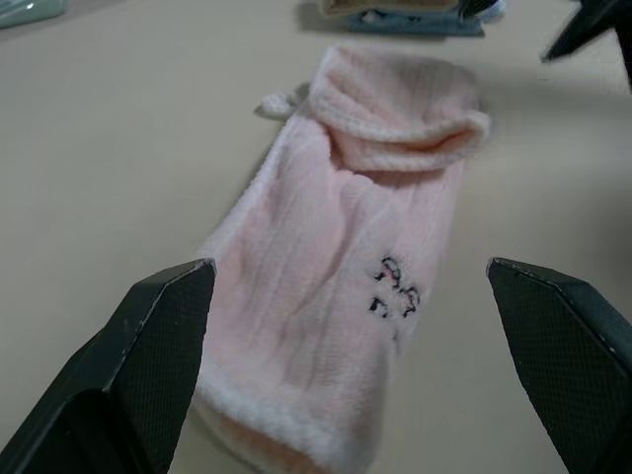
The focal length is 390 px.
pixel (251, 458) distance from lens: 5 in
sensor-to-pixel (292, 425) distance: 4 in
depth of pixel (378, 100): 10 in
lens-to-pixel (302, 142) distance: 9 in
sensor-to-pixel (315, 342) distance: 5 in
Euclidean pixel (307, 349)–pixel (563, 429): 3 in
distance from pixel (302, 142) to pixel (251, 458): 6 in
